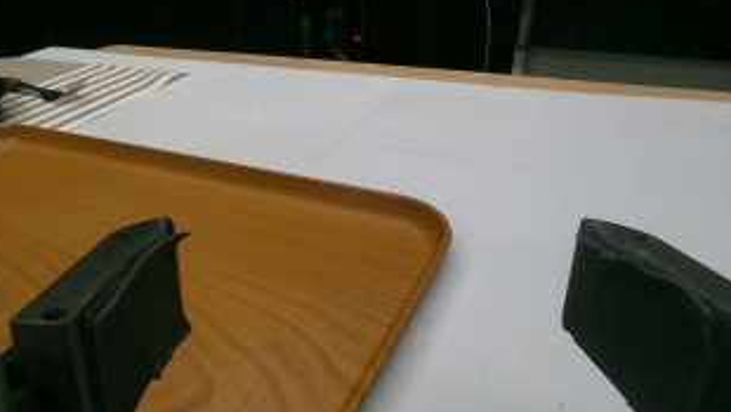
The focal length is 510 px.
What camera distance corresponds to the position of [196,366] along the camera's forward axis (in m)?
0.187

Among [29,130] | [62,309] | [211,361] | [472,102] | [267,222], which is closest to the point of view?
[62,309]

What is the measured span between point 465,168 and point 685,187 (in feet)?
0.404

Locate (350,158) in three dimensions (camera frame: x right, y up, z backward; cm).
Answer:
(-1.1, 3.1, -34.0)

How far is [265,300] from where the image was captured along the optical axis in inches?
8.64

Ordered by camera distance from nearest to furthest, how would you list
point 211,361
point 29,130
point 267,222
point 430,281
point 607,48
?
1. point 211,361
2. point 430,281
3. point 267,222
4. point 29,130
5. point 607,48

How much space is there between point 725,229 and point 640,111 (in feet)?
0.525

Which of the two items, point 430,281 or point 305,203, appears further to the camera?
point 305,203

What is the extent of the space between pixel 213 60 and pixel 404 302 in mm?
444

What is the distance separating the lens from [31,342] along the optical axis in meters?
0.062

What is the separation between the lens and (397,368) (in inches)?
7.49

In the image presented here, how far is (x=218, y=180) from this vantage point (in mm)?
308

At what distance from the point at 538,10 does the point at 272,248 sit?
5.201 feet

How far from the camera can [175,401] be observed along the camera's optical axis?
6.83 inches

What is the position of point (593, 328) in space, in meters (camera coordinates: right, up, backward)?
(0.040, -0.022, -0.093)

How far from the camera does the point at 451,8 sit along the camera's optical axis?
161.4cm

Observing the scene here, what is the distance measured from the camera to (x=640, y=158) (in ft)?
1.107

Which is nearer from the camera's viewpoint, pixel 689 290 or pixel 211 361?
pixel 689 290

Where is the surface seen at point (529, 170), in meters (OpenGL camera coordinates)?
(0.100, 0.021, -0.324)

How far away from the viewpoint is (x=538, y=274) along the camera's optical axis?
0.781ft

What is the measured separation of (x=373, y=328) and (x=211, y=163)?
6.37 inches
